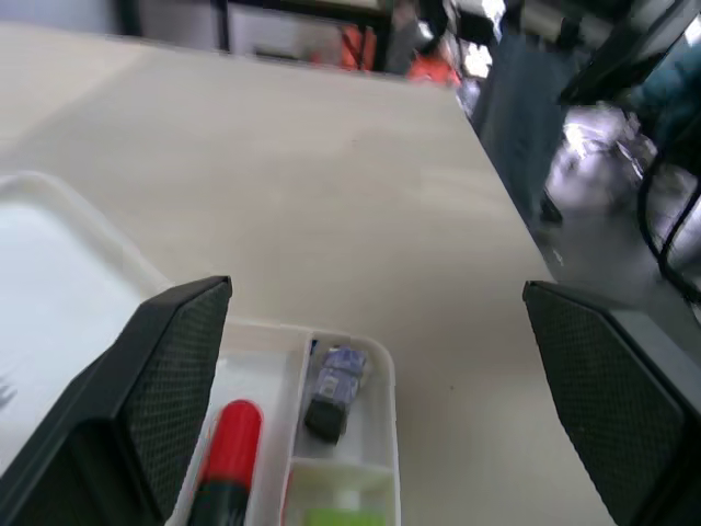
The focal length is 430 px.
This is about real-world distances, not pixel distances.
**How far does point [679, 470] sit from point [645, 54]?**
roughly 16.2 centimetres

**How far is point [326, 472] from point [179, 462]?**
roughly 9.0 centimetres

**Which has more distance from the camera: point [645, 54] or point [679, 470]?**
point [645, 54]

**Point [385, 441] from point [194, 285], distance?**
roughly 10.9 centimetres

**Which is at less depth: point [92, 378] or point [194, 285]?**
point [92, 378]

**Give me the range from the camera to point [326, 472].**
roughly 15.0 centimetres

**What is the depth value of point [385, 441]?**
roughly 16.8 centimetres

